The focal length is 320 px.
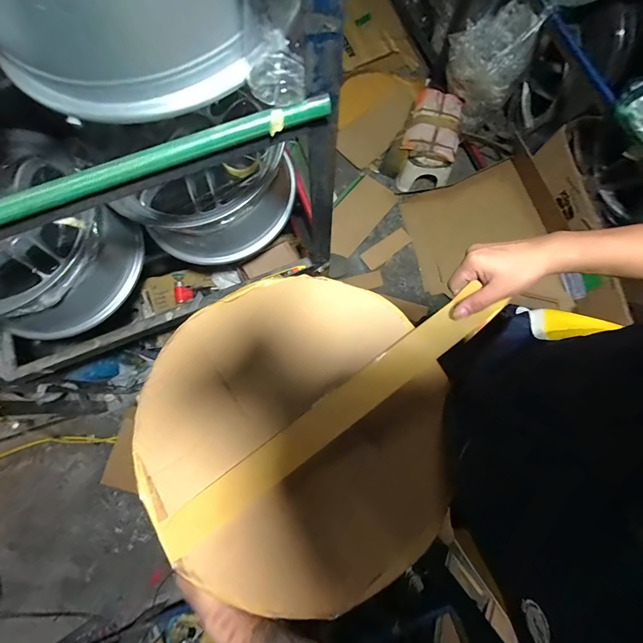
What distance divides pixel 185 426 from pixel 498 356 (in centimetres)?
41.6

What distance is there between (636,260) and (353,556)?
465mm

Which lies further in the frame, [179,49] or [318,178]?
[318,178]

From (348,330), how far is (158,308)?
40.55 inches

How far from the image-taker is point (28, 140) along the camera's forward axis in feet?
2.667

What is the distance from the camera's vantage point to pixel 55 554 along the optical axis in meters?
1.383

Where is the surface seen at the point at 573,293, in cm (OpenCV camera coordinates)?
(44.5, -5.0, 57.4)

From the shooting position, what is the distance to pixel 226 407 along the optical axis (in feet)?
1.473

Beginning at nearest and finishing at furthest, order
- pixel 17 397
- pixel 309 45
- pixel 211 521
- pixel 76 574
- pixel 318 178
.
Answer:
pixel 309 45
pixel 211 521
pixel 318 178
pixel 17 397
pixel 76 574

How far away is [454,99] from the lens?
1.530 meters

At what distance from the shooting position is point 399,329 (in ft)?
1.527

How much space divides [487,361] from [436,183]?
155.7 cm

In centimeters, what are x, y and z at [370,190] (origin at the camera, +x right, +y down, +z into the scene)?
(26.8, -72.1, 178.3)

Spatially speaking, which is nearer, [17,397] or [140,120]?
[140,120]

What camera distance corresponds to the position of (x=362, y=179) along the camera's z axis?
1.763 m

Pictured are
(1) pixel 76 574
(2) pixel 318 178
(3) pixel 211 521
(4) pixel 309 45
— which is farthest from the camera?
(1) pixel 76 574

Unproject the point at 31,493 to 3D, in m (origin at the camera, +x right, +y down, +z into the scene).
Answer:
(-1.272, 0.754, 1.423)

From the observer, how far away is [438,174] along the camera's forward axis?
1.647 meters

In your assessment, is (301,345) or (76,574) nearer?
(301,345)

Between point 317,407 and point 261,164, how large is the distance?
57.8cm

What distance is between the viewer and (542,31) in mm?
1200

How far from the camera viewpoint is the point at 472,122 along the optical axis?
5.244ft

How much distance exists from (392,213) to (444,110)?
0.516 metres
